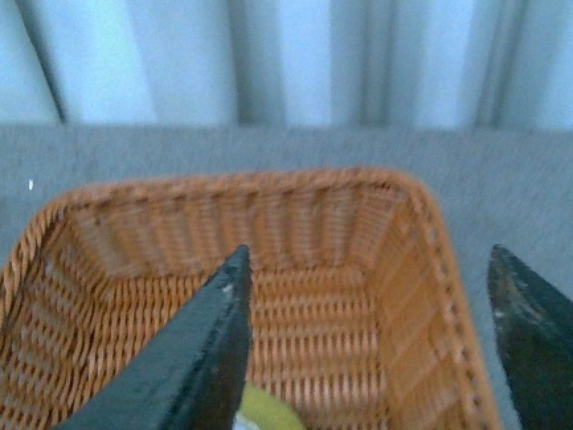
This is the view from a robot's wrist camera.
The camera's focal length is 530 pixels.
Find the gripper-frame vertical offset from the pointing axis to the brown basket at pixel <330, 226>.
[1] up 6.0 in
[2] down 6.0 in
[2] down 6.0 in
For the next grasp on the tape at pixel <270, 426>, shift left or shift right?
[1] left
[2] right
[1] left
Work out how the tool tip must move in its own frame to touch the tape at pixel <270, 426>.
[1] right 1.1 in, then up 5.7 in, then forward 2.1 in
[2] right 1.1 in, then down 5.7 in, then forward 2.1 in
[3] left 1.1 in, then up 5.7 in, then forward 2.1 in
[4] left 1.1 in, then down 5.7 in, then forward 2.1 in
[4] left 1.1 in, then down 5.7 in, then forward 2.1 in
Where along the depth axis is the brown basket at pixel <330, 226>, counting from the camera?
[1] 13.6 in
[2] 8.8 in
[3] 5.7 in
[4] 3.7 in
[1] 13.6 in
